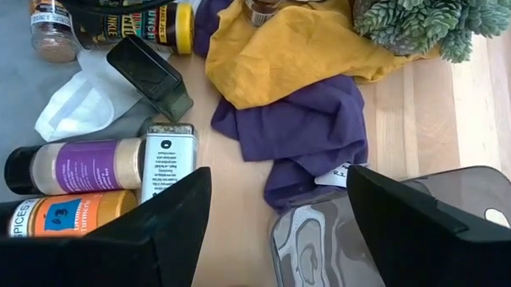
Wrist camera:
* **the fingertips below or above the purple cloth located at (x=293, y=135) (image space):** Below.
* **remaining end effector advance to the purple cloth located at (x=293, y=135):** 0.156 m.
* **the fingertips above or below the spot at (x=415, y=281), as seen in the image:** Above.
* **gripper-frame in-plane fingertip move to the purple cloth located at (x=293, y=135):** Right: 0.034 m; down: 0.040 m.
